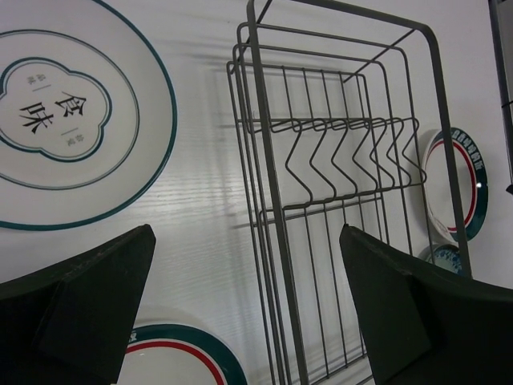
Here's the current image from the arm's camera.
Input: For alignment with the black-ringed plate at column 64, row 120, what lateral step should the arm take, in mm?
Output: 155 mm to the left
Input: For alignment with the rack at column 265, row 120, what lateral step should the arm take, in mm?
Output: 12 mm to the right
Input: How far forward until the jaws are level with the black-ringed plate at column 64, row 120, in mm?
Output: 133 mm
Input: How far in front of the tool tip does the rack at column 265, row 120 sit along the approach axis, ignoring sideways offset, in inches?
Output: 4.4 in
